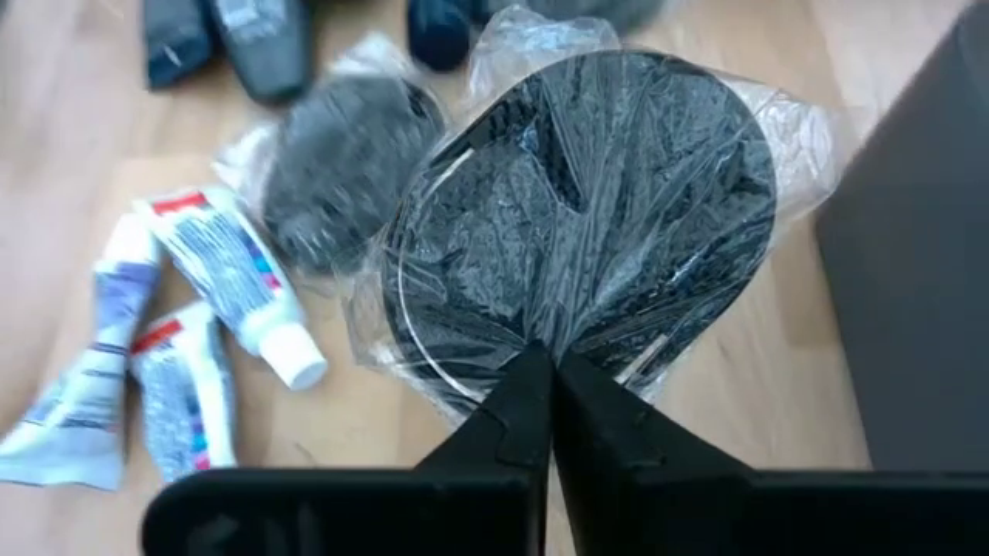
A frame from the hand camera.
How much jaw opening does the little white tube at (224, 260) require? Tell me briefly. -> My estimate is 1.1 inches.
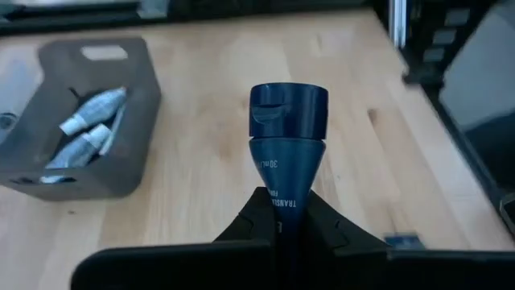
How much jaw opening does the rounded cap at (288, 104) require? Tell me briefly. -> My estimate is 0.7 inches.
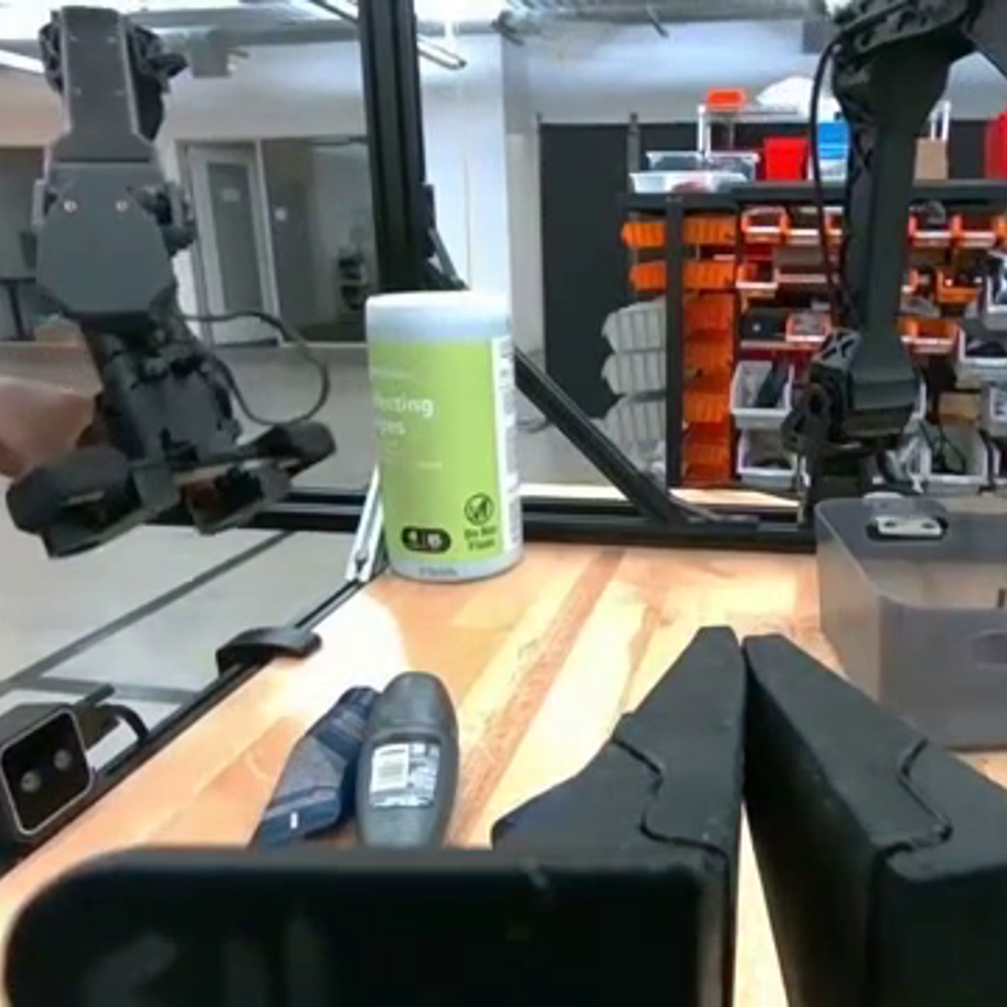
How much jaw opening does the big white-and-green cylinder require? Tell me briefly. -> My estimate is 3.9 inches.
